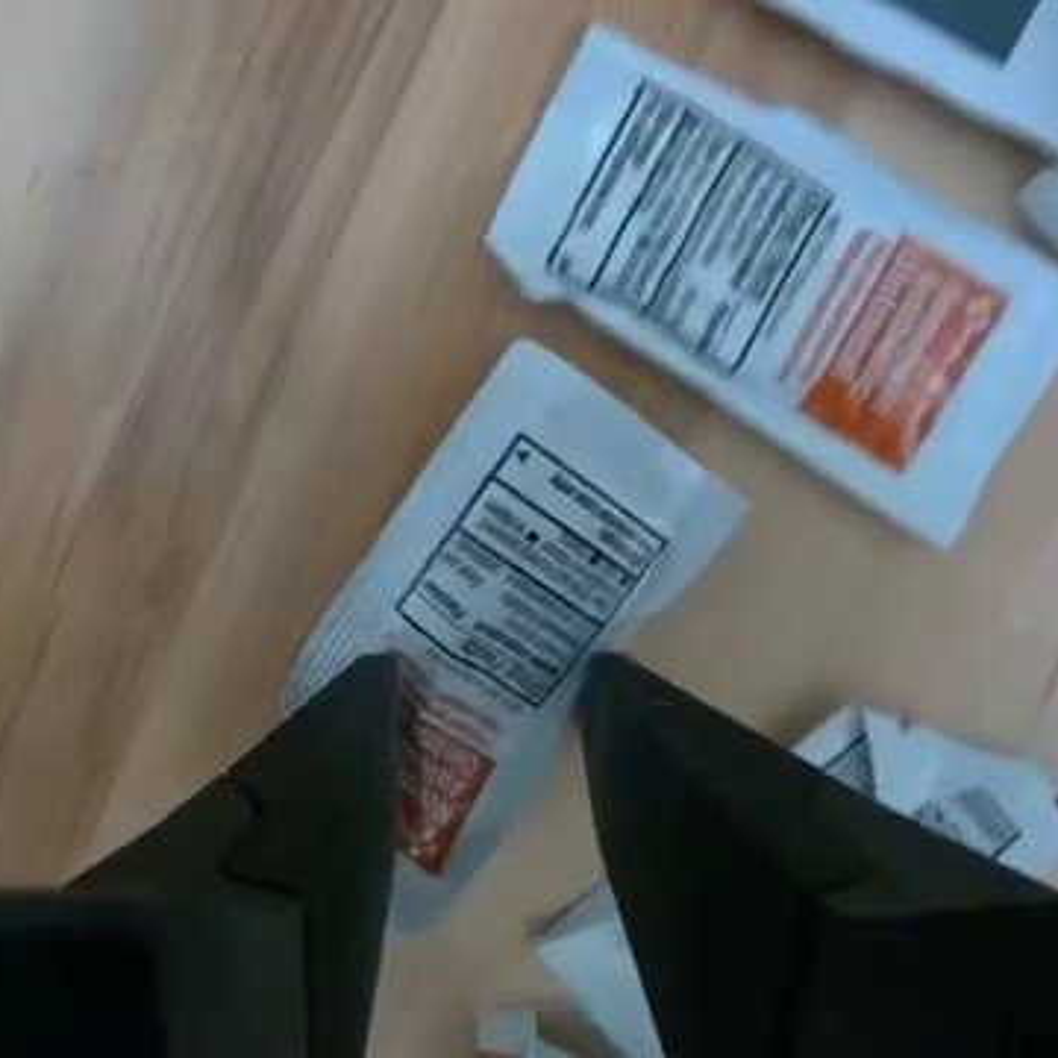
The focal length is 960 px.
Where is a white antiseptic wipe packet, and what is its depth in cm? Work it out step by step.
Location: (844, 310)
Edges: (539, 126), (1023, 422)
Size in pixels = √((1023 − 539)² + (422 − 126)²) = 567 px
Actual size ≈ 5.7 cm
Depth = focal length × actual size / size in pixels = 960 × 5.7 / 567 = 9.7 cm
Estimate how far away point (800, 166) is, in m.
0.089
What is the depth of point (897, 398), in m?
0.095
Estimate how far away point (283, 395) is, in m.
0.093
